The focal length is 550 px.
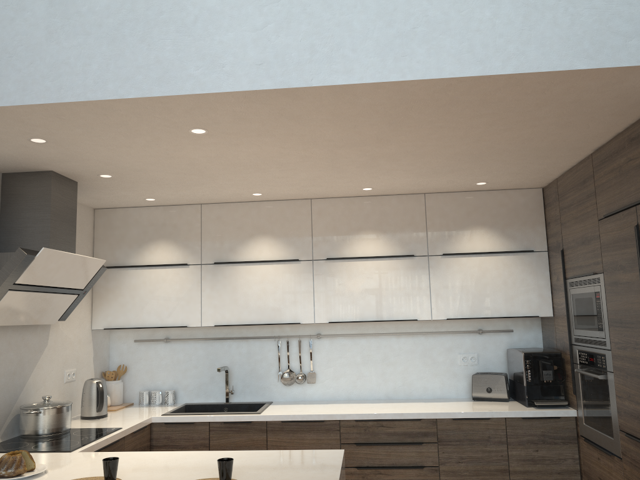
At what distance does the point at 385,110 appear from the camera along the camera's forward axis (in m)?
2.45

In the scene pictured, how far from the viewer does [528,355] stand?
12.5 feet

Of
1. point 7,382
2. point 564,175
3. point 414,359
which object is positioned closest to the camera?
point 7,382

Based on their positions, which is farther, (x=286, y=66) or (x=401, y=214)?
(x=401, y=214)

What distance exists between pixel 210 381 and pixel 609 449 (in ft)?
9.29

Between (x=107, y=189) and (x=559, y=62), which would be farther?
(x=107, y=189)

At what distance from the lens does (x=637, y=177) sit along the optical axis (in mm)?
2682

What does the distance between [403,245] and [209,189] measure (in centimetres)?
147

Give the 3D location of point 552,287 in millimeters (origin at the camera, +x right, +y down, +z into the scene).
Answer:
(1672, 344, 3990)

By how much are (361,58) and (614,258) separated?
1816 millimetres

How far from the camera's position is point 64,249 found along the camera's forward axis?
3344mm

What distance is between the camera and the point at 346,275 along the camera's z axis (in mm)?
4139

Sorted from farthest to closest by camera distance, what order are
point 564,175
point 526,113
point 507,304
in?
point 507,304 → point 564,175 → point 526,113

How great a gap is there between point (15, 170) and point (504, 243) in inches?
129

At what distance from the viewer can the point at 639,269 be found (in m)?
2.67

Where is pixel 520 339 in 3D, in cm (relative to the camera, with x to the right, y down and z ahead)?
(155, 77, 428)

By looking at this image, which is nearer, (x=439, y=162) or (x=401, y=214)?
(x=439, y=162)

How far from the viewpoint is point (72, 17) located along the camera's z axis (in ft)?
7.55

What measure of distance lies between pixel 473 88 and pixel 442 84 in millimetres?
145

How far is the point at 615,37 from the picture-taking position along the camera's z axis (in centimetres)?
209

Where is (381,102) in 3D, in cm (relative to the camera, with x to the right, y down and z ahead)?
(26, -58, 235)

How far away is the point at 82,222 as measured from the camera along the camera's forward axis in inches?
165

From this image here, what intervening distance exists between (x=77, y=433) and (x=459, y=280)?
2.72 metres
